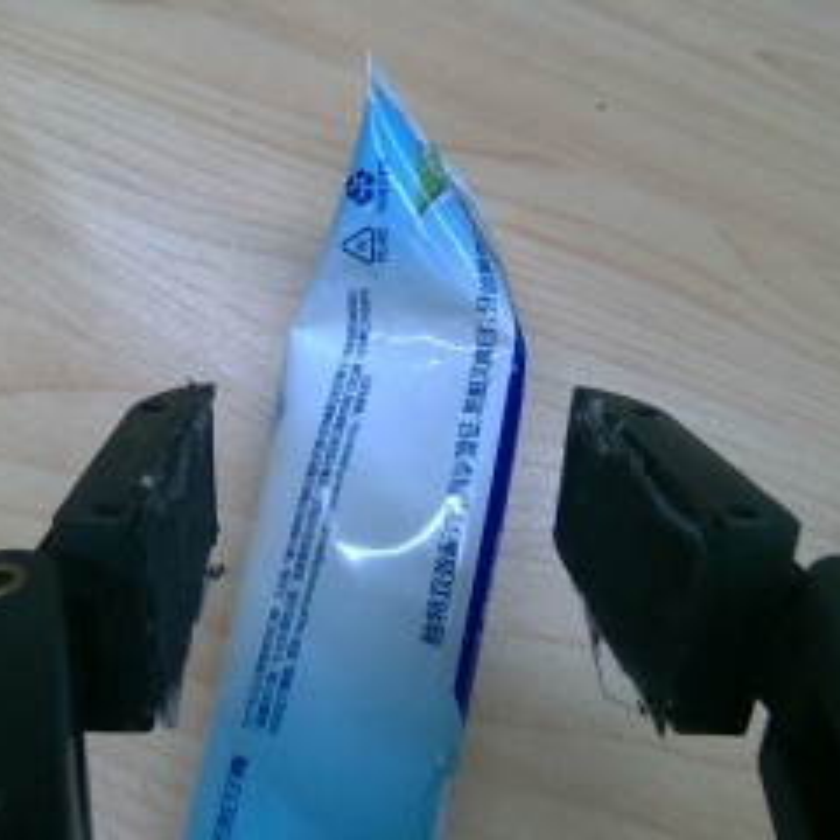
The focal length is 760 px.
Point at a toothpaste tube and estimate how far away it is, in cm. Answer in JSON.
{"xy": [351, 652], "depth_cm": 11.7}
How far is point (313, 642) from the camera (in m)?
0.118
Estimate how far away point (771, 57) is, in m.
0.209
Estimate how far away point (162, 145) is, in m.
0.186
